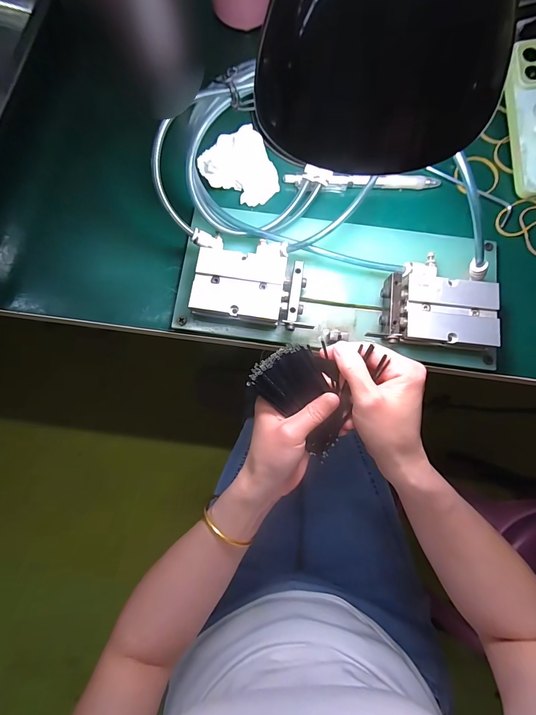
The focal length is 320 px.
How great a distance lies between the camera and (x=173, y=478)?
1.40 meters

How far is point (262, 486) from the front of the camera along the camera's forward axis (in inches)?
10.76

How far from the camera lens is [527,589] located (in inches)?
10.40

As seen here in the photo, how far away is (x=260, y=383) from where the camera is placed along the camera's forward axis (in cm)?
27.0

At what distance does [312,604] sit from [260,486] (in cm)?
22.4

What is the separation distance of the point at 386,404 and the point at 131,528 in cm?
140.1

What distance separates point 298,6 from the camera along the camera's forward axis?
12.2cm

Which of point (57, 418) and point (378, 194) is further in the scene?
point (57, 418)

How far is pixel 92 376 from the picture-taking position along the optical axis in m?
1.35

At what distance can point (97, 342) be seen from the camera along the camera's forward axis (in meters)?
1.44

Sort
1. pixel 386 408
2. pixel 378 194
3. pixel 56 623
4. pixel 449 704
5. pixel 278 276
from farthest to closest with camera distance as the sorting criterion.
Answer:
pixel 56 623 > pixel 449 704 > pixel 378 194 > pixel 278 276 > pixel 386 408

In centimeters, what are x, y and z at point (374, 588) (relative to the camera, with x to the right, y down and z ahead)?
(13.8, 29.8, 41.5)

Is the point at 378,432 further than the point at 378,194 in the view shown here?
No

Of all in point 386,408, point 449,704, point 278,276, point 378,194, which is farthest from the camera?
point 449,704

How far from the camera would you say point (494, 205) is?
12.19 inches

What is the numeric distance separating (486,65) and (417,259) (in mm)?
168

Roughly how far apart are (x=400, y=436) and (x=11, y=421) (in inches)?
54.86

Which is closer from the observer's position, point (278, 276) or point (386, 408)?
point (386, 408)

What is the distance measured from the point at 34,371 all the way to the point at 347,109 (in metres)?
1.47

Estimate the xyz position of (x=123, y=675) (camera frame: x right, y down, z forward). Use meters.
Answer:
(-0.119, 0.261, 0.264)

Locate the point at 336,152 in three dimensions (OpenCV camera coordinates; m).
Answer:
(0.032, -0.097, 0.152)

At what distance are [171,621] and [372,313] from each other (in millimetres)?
321

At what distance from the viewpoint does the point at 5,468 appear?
3.745 feet
